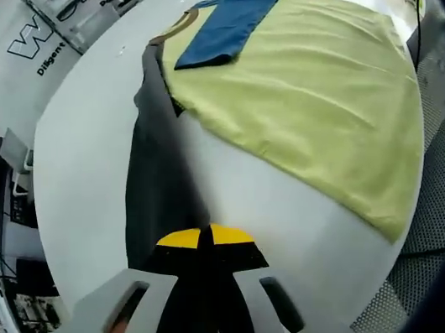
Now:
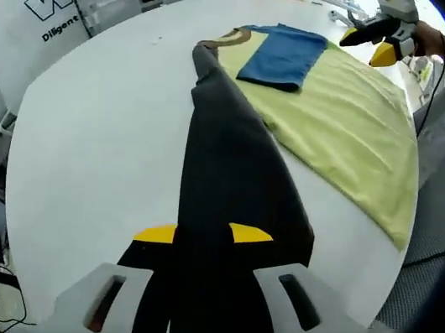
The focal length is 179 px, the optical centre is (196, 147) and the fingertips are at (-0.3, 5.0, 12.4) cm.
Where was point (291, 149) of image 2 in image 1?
[215, 132]
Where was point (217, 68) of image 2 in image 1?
[148, 68]
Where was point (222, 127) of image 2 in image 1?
[145, 129]
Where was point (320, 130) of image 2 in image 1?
[259, 98]
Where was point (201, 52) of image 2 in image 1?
[144, 53]
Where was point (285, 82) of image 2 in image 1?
[217, 56]
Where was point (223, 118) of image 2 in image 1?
[144, 119]
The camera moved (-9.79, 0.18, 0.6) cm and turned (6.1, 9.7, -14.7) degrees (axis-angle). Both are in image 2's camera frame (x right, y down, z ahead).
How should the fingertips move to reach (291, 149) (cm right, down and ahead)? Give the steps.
In image 1: (215, 132)
Lens distortion: too large to triangulate
Depth by eye: about 15.1 cm
Right of the camera: about 8.9 cm
Down from the camera: about 0.2 cm
Offset = (right, down, depth) - fingertips = (8.9, 0.2, 15.1) - (-0.3, 5.0, 12.4) = (9.2, -4.8, 2.7) cm
Would closing now pinch that exact spot? no
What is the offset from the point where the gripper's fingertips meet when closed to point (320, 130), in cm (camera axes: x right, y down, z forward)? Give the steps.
In image 1: (259, 98)
Lens distortion: too large to triangulate
Depth by eye: about 15.8 cm
Right of the camera: about 13.3 cm
Down from the camera: about -1.8 cm
Offset = (right, down, depth) - fingertips = (13.3, -1.8, 15.8) - (-0.3, 5.0, 12.4) = (13.6, -6.8, 3.4) cm
Would closing now pinch that exact spot? no
